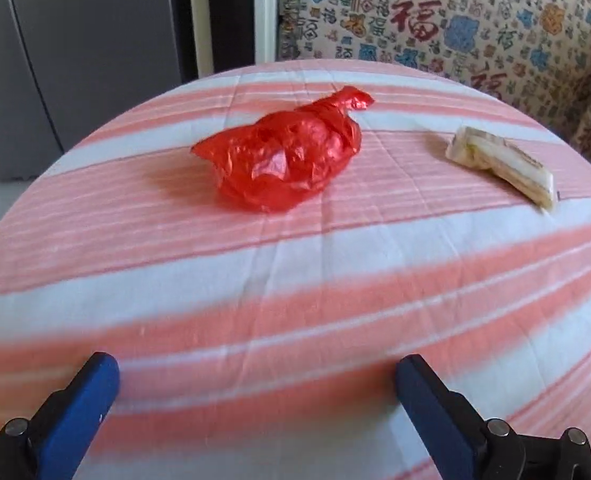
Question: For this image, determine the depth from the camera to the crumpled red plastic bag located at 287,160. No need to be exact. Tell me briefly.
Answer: I'd say 13 centimeters.

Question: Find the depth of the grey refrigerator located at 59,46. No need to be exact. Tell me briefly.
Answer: Roughly 52 centimeters from the viewpoint.

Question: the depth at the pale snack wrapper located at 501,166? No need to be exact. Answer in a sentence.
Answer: The camera is 18 centimeters from the pale snack wrapper located at 501,166.

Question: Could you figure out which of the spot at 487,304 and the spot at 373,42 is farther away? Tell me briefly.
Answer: The spot at 373,42 is further.

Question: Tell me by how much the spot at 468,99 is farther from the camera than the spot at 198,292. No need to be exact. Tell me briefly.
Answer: Looks like 17 centimeters.

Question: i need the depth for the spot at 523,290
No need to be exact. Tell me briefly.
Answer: Close to 13 centimeters.

